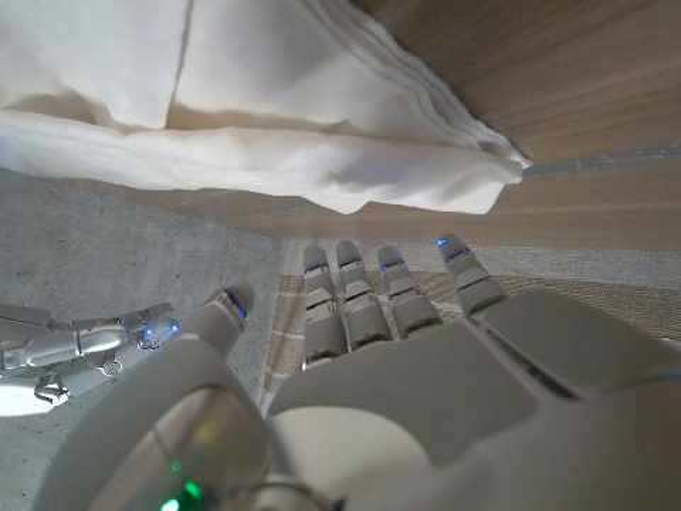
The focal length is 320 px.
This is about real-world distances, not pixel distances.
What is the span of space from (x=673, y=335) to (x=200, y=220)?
2.894 feet

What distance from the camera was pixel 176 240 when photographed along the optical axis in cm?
79.6

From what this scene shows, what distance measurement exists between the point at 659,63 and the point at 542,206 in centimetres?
18.3

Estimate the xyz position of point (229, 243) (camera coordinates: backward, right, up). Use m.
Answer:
(-0.889, -0.326, 0.031)

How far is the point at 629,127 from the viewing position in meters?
0.17

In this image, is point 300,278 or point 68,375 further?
point 300,278

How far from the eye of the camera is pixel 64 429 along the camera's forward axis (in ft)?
2.11

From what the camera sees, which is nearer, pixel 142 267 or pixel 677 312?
pixel 677 312

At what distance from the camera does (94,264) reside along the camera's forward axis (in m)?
0.68

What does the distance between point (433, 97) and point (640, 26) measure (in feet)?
0.21

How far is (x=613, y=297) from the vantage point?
39.6 cm

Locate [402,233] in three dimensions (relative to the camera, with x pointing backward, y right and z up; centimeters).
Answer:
(-53.9, 10.0, 3.3)

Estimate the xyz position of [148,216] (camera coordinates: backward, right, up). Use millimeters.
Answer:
(-750, -483, 89)

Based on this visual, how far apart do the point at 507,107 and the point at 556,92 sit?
0.02 m

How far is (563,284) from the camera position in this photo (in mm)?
432

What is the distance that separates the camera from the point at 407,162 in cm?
18.7

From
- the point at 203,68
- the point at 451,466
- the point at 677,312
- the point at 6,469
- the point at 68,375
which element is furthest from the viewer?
the point at 6,469

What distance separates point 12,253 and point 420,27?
0.85 meters

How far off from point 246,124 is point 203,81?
0.04 meters

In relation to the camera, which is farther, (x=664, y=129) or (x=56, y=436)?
(x=56, y=436)

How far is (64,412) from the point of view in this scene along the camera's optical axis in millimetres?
643

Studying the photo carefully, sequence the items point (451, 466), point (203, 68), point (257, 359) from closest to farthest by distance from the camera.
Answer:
point (451, 466), point (203, 68), point (257, 359)

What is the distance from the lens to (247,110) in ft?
0.56
